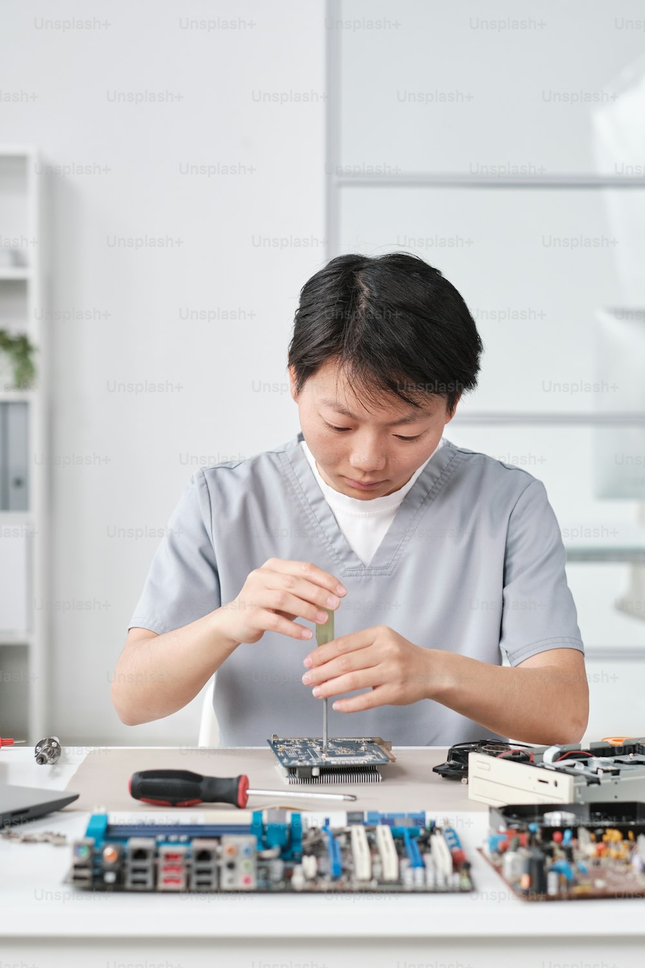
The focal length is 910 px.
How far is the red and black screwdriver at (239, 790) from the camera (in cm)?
93.6
